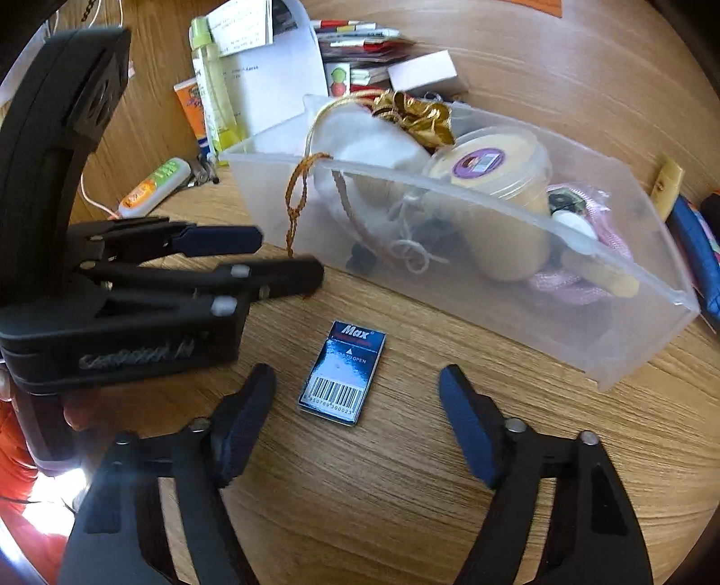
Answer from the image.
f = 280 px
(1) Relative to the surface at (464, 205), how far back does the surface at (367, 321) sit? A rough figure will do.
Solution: 58 mm.
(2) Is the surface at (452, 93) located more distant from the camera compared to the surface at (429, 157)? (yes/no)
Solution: Yes.
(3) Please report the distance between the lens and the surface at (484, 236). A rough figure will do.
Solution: 95 mm.
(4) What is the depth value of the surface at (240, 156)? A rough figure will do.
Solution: 130 mm.
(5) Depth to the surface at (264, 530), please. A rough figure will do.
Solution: 82 mm.
